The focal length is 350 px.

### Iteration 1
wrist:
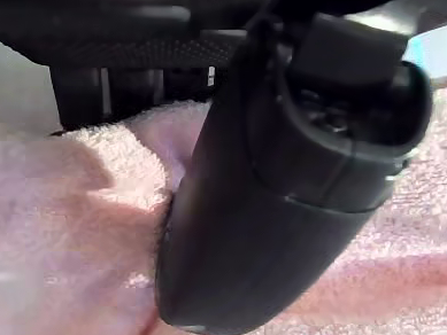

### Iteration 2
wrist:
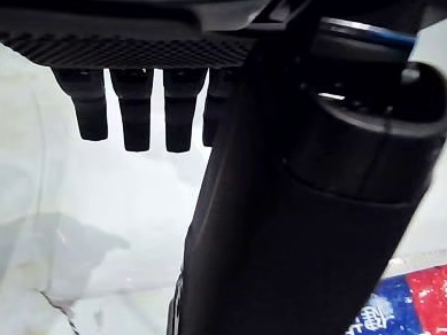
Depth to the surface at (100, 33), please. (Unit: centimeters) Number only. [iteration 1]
6.1
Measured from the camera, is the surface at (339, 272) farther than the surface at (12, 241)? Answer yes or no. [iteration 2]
No.
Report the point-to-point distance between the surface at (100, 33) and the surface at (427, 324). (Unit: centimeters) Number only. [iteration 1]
10.1
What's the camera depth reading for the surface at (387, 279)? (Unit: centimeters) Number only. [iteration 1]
9.1
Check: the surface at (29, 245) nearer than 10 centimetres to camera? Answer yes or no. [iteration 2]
No.
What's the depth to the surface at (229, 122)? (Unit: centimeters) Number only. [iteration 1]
6.5
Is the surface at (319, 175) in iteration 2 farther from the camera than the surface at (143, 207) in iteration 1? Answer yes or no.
No.
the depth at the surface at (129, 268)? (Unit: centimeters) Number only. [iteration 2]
24.2
